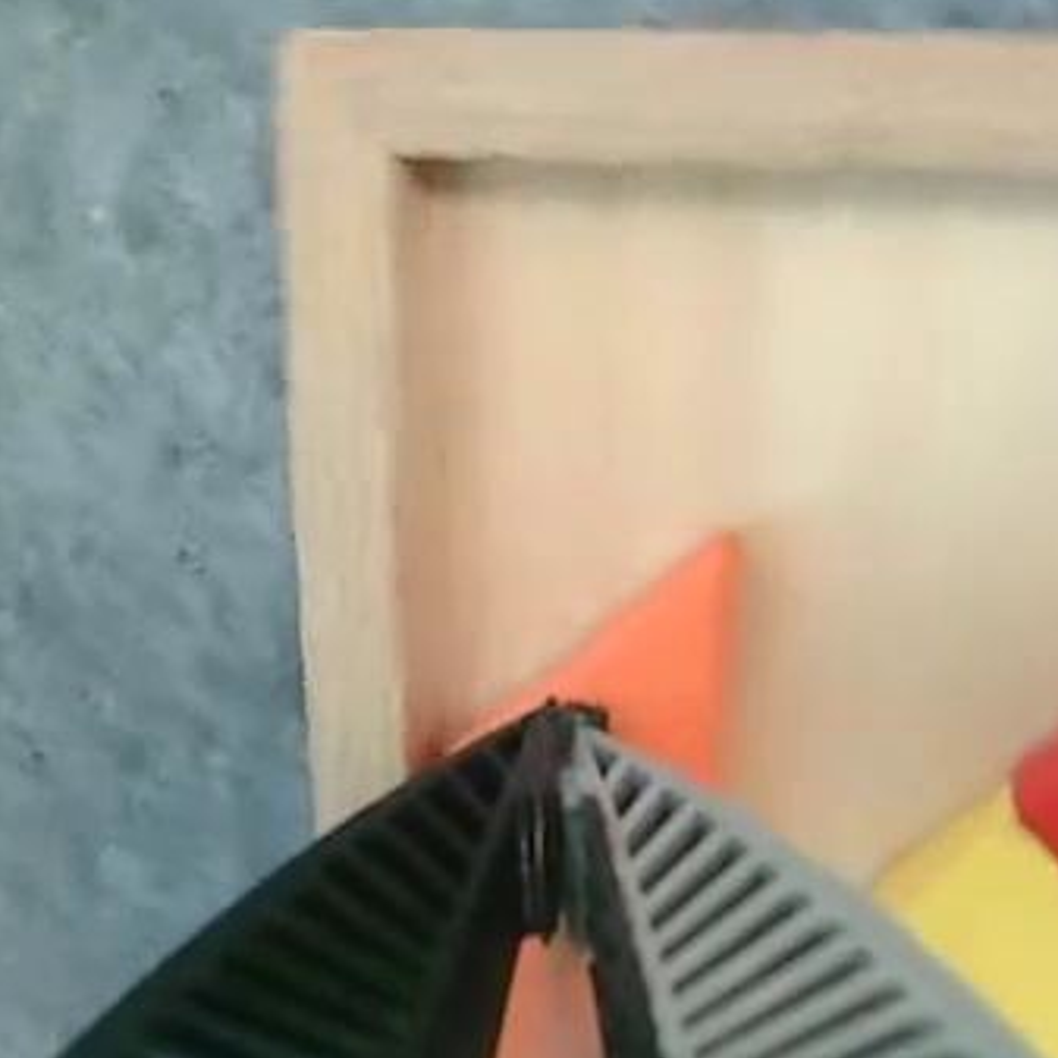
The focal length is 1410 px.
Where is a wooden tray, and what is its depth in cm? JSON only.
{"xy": [1031, 340], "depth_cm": 11.2}
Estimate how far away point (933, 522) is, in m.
0.12
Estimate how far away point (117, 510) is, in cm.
13.8
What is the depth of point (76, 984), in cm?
15.7
